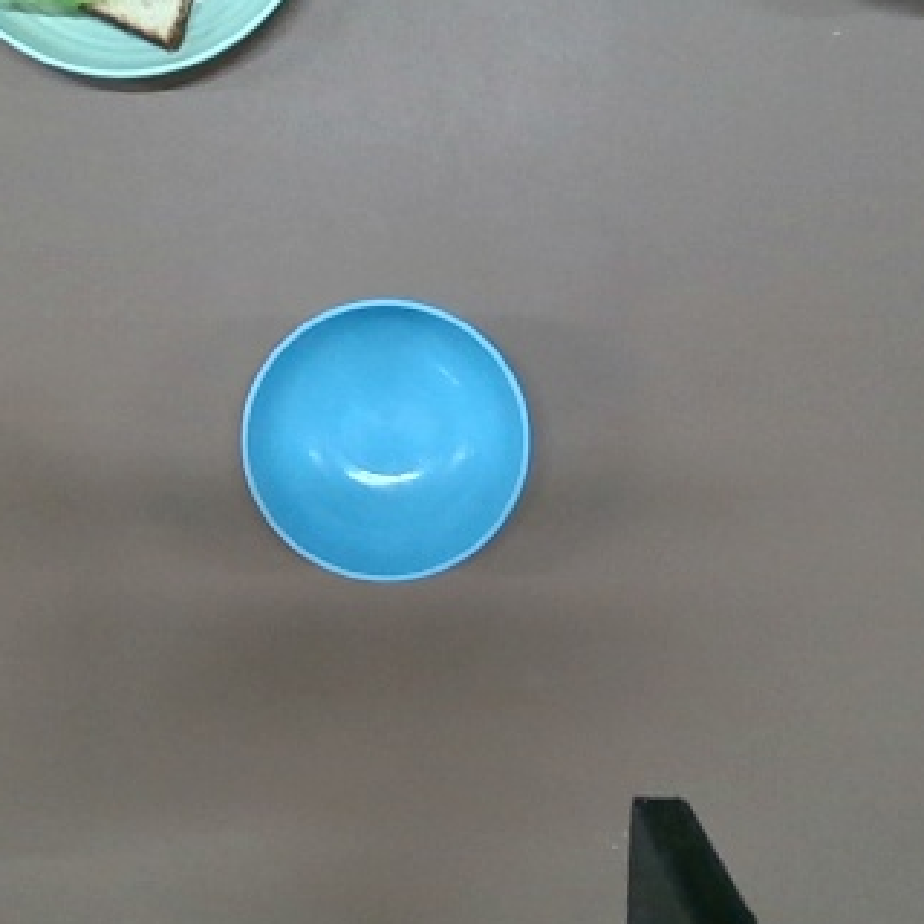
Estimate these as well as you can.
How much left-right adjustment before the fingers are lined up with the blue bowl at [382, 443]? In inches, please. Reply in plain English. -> The lateral shift required before the jaws line up with the blue bowl at [382, 443] is 0.5 inches to the right.
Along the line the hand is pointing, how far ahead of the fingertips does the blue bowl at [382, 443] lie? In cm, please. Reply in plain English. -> The blue bowl at [382, 443] lies ahead of the gripper tips, along the gripper axis, by 40.0 centimeters.
